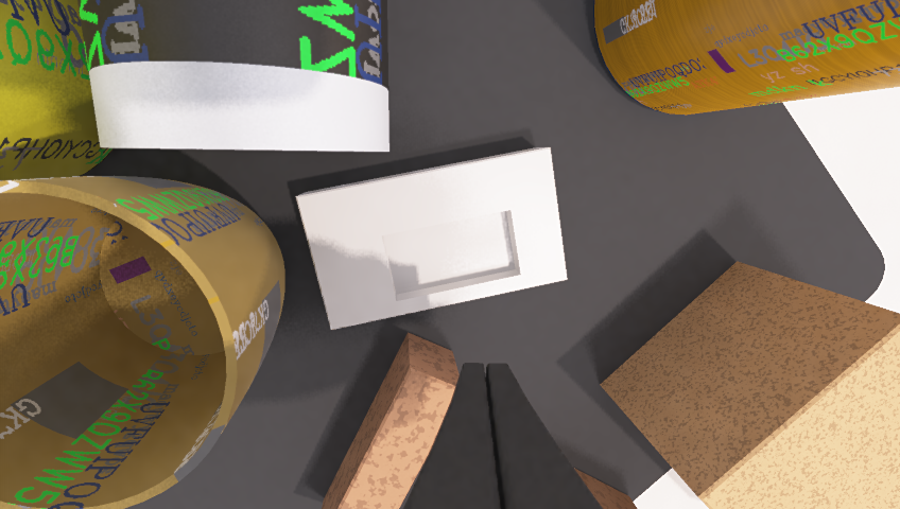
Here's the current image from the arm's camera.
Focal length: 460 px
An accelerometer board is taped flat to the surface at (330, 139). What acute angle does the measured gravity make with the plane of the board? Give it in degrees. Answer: 52
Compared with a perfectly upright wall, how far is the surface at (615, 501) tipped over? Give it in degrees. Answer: 0
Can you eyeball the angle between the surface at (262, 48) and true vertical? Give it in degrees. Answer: 73
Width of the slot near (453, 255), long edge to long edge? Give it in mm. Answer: 22
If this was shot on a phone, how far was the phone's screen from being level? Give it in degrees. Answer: 14
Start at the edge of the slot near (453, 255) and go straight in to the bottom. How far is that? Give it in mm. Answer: 7
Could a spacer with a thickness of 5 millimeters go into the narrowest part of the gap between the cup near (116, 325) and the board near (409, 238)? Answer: yes
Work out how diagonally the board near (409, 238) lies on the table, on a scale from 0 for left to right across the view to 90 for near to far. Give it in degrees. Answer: 11
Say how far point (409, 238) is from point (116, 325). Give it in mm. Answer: 97
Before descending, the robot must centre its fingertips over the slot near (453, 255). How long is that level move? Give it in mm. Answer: 22
